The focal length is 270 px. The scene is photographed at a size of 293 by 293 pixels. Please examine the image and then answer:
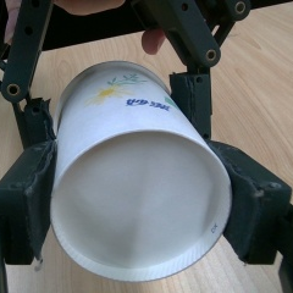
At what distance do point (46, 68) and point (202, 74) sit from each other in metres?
0.332

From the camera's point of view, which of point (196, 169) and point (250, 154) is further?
point (250, 154)

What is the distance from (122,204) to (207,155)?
2.7 centimetres

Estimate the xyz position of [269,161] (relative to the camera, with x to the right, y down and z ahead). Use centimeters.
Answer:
(11.0, 1.4, 26.1)

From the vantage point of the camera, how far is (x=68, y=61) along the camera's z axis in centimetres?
40.5

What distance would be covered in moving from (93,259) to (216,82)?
311mm

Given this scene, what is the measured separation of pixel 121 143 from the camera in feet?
0.227

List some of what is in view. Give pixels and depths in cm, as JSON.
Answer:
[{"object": "cup", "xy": [137, 202], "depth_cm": 7.6}]

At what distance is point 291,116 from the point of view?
11.88 inches

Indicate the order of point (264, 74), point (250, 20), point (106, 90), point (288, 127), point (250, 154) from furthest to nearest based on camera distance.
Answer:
point (250, 20), point (264, 74), point (288, 127), point (250, 154), point (106, 90)

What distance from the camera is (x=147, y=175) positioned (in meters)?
0.074

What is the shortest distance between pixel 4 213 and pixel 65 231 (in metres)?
0.019

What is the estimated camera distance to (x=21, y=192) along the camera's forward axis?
0.062 meters

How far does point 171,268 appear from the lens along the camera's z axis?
8.3 cm

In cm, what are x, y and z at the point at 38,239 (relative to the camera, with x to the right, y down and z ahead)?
(-3.0, 2.6, 7.1)

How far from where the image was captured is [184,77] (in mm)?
124

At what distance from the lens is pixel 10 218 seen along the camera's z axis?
0.063m

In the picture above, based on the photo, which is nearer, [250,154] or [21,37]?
[21,37]
